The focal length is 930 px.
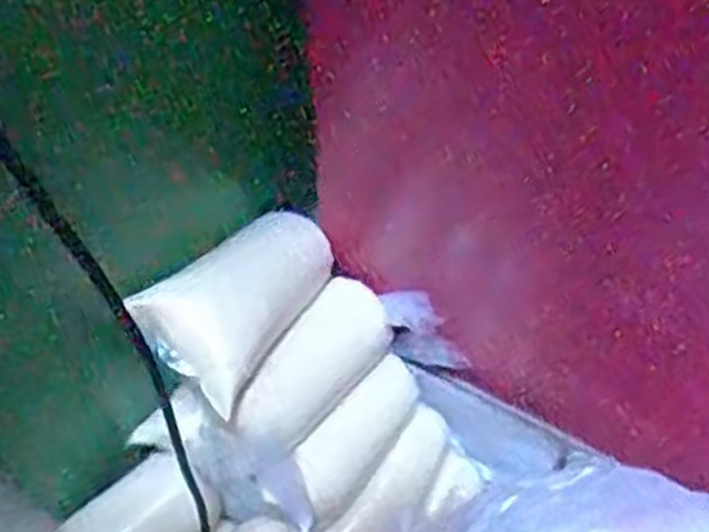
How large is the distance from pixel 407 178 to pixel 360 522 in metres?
0.24

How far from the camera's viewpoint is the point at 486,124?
0.58 meters

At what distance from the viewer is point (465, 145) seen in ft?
1.93

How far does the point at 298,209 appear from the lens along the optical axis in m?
0.60

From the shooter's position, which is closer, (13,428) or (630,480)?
(630,480)

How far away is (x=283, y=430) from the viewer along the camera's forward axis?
58.0 centimetres

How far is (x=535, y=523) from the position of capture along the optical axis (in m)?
0.47

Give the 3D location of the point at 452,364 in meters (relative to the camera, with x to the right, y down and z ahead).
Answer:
(0.071, 0.071, 0.665)

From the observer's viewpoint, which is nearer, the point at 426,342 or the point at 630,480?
the point at 630,480

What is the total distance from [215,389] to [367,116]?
186mm

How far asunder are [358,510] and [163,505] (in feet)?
0.45

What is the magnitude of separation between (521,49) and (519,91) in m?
0.03

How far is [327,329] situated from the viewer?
61.0cm

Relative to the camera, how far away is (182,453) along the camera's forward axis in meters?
0.56

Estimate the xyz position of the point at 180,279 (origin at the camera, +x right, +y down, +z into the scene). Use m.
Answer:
(-0.100, 0.008, 0.533)

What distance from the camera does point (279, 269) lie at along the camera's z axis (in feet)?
1.92

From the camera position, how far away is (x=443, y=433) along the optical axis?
70.6 cm

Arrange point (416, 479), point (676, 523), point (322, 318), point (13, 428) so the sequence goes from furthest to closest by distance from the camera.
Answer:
point (416, 479) > point (322, 318) > point (13, 428) > point (676, 523)

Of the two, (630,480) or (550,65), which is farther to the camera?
(550,65)

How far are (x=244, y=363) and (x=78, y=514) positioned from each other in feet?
0.48

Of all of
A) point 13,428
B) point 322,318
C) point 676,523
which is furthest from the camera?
point 322,318

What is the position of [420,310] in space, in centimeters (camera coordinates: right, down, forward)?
(4.5, 3.0, 62.6)
